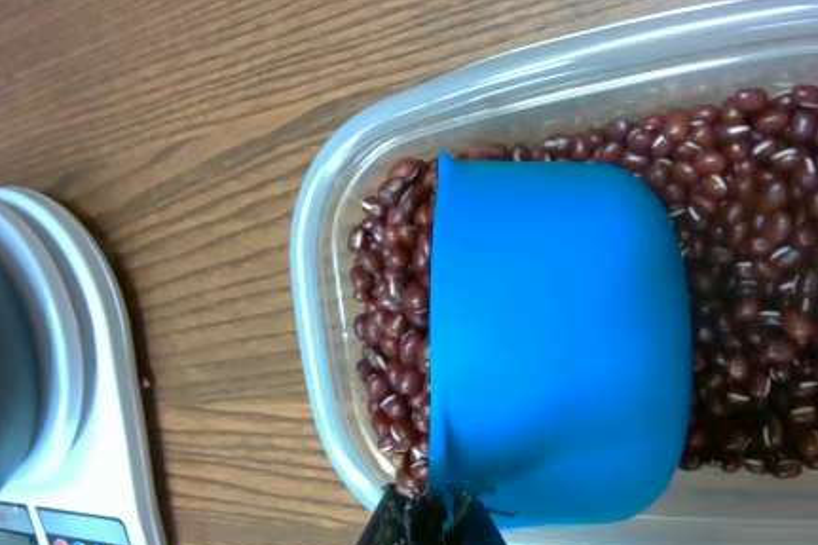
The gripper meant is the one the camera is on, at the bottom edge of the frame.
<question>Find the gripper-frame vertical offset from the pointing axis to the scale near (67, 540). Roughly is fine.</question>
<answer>down 0.17 m</answer>
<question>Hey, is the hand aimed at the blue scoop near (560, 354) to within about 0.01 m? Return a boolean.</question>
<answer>false</answer>
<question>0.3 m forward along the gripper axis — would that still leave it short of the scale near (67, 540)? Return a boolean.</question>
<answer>false</answer>
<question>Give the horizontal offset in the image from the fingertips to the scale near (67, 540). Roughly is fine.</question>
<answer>left 0.19 m</answer>
